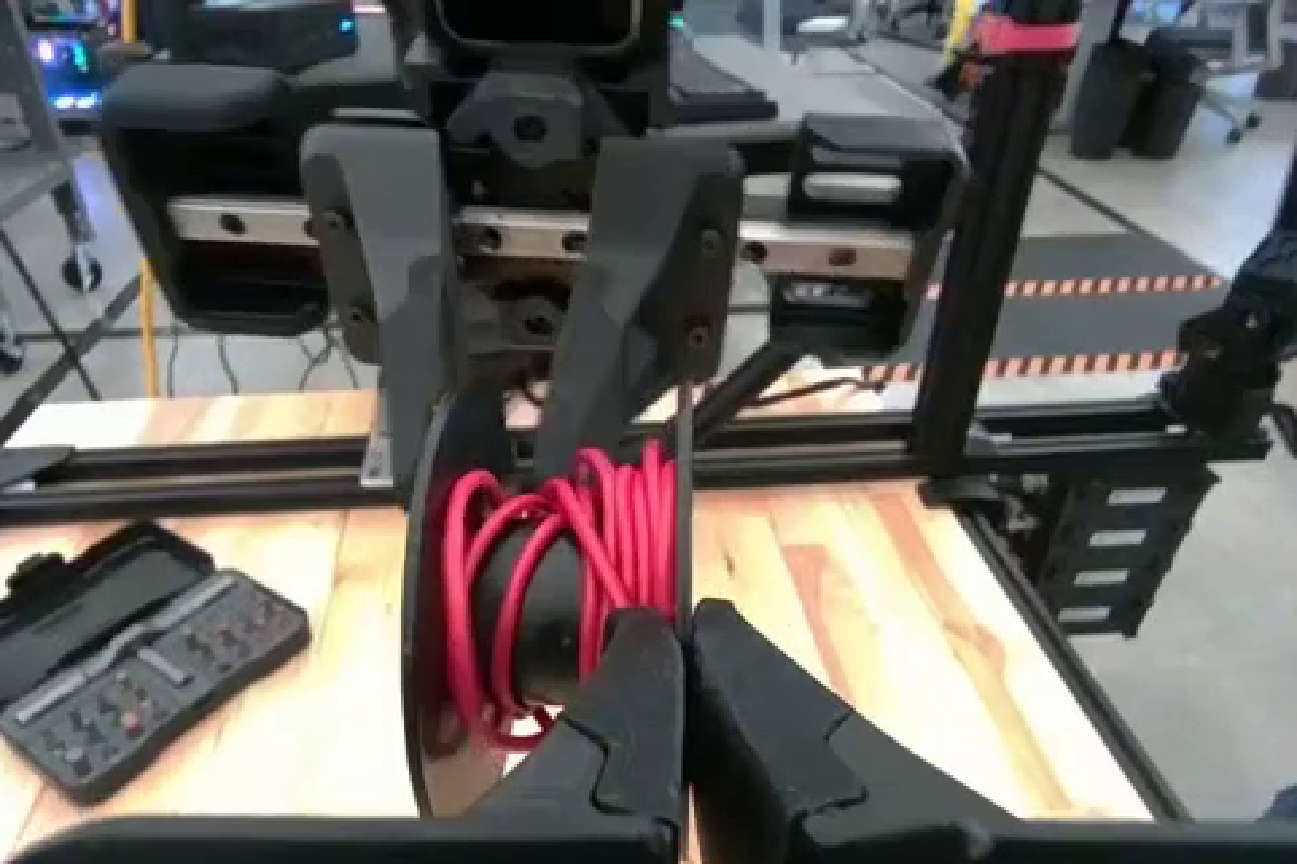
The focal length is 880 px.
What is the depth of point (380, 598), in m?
0.604
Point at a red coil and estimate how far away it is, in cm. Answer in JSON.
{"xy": [612, 507], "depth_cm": 12.2}
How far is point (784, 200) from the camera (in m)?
0.193
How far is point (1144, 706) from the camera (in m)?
1.584
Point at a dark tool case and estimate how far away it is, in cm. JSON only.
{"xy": [127, 633], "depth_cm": 53.5}
